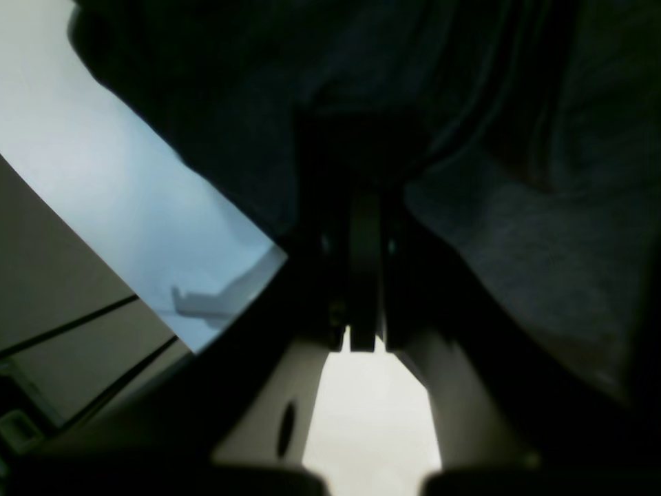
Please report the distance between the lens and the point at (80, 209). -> 19.3 cm, roughly.
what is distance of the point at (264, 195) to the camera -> 14.6 cm or so.
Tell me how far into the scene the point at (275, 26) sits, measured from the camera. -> I'd estimate 12.6 cm.
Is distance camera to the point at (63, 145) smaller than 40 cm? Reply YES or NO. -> YES
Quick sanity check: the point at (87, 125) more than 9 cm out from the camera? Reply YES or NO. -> YES
